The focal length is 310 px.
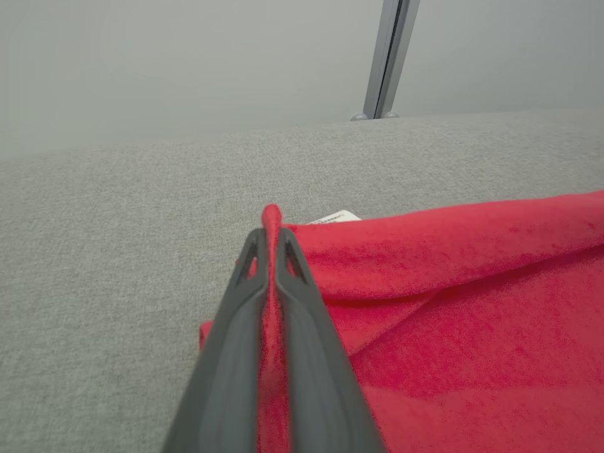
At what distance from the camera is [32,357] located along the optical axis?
13.7 centimetres

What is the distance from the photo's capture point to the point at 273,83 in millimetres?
573

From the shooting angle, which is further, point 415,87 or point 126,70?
point 415,87

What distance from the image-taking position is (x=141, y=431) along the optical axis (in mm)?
120

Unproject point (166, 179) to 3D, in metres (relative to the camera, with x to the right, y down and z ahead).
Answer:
(-0.113, -0.039, 0.250)

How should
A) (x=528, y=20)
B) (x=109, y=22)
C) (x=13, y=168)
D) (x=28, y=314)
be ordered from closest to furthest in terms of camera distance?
(x=28, y=314) < (x=13, y=168) < (x=109, y=22) < (x=528, y=20)

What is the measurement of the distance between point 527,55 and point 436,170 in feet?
1.926

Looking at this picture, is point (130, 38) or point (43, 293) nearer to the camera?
point (43, 293)

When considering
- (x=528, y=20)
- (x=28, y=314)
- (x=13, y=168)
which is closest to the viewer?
(x=28, y=314)

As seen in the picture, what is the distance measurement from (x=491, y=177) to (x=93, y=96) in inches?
25.09

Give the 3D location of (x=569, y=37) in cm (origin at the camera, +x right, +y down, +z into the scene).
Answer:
(53.0, -37.4, 61.1)

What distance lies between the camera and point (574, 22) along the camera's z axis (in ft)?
1.942

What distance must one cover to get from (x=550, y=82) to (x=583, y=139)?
1.671 feet

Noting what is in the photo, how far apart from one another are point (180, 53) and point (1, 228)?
0.429 meters

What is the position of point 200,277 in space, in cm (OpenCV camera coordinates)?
(-5.8, 2.9, 17.5)

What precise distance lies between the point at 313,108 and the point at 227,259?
0.514m

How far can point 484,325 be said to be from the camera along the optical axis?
154mm

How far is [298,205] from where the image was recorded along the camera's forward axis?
22.3 cm

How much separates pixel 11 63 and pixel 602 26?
1.104 m

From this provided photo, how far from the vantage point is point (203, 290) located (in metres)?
0.167

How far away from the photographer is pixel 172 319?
0.154 meters

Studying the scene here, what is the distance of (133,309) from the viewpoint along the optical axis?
15.8 centimetres

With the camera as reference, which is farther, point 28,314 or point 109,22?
point 109,22
